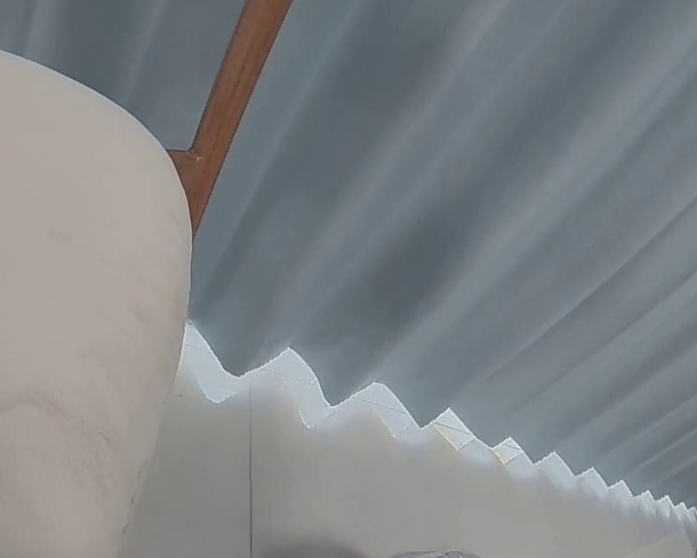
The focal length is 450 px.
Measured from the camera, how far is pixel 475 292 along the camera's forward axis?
0.79 m

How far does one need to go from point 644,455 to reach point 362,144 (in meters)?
1.26

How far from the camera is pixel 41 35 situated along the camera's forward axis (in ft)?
1.15

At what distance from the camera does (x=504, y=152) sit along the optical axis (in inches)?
22.90

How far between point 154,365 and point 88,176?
10.2cm

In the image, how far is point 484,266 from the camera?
2.021ft

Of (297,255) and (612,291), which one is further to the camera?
(612,291)

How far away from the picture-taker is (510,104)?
571mm

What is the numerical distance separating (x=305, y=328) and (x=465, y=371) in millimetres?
309

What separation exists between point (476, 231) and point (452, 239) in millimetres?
36

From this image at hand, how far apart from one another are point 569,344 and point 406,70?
634 mm

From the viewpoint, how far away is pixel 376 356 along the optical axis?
2.351ft

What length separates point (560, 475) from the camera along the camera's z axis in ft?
3.79

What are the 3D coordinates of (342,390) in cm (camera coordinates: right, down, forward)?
(-0.8, 19.2, 76.5)

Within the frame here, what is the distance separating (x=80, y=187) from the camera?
0.595 feet

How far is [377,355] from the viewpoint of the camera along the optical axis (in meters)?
0.71

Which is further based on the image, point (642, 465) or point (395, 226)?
point (642, 465)

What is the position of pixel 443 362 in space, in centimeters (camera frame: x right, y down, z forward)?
(18.1, 15.2, 84.1)

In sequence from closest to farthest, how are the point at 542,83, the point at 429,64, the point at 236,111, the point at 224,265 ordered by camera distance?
the point at 236,111 → the point at 429,64 → the point at 542,83 → the point at 224,265

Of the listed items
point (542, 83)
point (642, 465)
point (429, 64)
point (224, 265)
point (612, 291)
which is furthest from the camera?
point (642, 465)

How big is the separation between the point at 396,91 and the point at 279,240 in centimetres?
23.8

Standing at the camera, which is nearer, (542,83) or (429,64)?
(429,64)

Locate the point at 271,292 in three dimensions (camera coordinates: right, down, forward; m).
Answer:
(-0.105, 0.016, 0.614)
